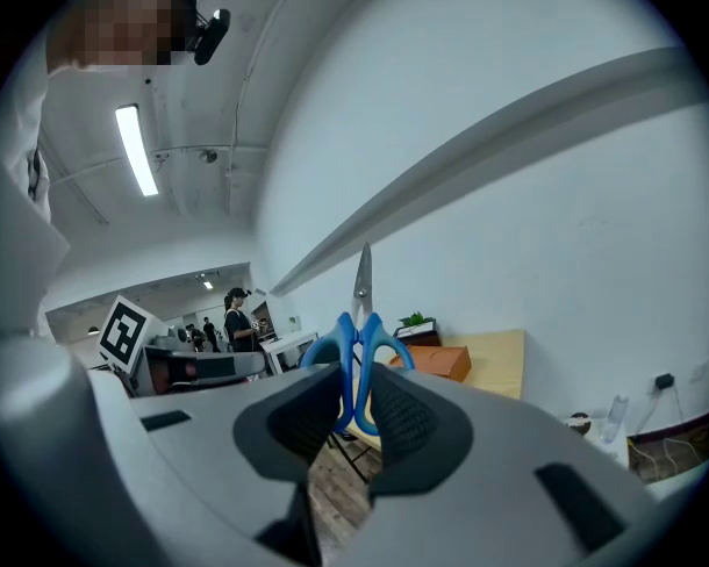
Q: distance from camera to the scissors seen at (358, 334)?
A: 4.9 inches
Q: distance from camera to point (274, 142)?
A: 64.1 inches
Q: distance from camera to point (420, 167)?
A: 24.4 inches
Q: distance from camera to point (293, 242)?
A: 64.5 inches
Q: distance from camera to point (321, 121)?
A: 37.7 inches
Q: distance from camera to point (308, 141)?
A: 44.1 inches
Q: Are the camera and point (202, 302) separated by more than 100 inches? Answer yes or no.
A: yes
